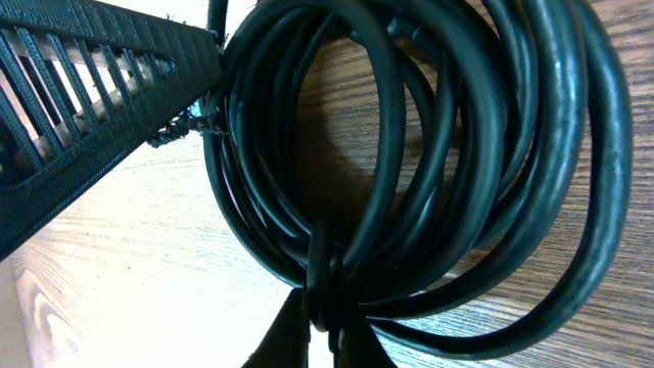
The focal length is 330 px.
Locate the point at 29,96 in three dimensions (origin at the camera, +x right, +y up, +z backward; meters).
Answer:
(-0.068, 0.020, -0.075)

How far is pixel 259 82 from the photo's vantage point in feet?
0.358

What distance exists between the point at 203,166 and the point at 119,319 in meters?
0.207

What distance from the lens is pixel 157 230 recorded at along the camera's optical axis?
219 mm

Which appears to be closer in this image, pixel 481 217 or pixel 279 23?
pixel 481 217

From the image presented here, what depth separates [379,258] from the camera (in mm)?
92

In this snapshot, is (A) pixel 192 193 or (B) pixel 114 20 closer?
(B) pixel 114 20

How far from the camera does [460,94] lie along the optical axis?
7.8cm

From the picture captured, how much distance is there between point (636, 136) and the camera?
0.238ft

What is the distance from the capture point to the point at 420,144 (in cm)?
10.0

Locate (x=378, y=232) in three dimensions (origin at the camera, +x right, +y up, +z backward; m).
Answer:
(0.015, -0.013, -0.088)

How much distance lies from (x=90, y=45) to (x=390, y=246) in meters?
0.091

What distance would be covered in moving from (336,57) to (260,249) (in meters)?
0.074

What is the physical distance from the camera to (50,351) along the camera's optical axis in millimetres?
484

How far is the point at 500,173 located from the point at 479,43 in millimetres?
28

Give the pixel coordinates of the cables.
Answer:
[429, 153]

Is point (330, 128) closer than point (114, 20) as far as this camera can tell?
No

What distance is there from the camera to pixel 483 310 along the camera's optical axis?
0.320 ft
